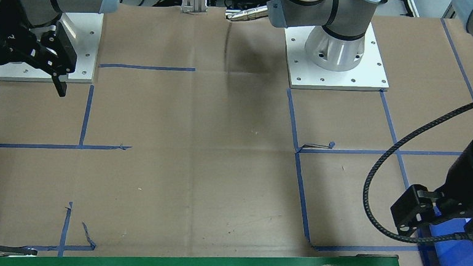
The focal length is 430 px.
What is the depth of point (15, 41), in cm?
49.4
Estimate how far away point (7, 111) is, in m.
1.00
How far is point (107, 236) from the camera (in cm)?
85.9
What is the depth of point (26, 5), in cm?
93.2
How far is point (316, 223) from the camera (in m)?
0.90
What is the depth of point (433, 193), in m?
0.49
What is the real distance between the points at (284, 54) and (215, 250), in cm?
57.8
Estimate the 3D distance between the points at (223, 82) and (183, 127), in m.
0.18
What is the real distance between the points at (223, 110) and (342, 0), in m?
0.36
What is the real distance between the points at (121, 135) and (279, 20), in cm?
43.9
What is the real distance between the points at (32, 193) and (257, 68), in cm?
61.6
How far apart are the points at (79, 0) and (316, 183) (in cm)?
65.3
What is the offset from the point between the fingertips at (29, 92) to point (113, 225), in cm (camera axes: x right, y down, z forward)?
4.0, 20.8, 29.2
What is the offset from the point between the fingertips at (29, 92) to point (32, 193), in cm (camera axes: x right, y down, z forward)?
-13.9, 14.3, 32.0
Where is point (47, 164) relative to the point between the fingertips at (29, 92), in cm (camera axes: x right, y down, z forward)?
-12.3, 8.0, 35.9
